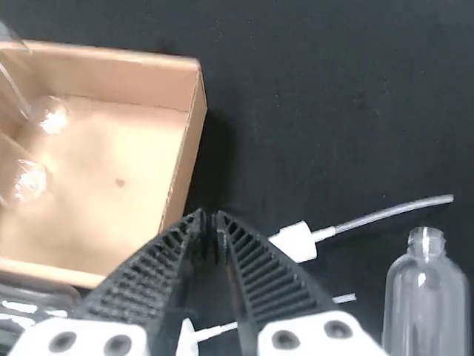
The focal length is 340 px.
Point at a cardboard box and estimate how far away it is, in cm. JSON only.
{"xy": [121, 159], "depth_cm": 25.8}
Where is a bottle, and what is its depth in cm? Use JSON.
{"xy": [426, 297], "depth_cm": 17.8}
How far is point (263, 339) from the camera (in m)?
0.07
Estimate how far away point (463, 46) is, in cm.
28.1
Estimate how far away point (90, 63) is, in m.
0.24
